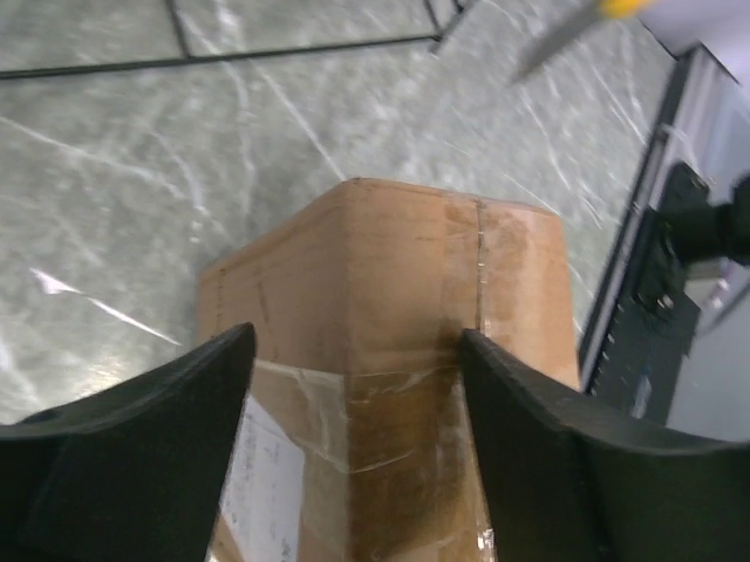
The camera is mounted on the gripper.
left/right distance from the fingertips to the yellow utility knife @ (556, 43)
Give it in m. right 0.058 m
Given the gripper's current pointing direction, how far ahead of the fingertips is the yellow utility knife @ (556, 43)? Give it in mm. 57 mm
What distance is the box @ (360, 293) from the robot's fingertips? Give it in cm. 2.4 cm
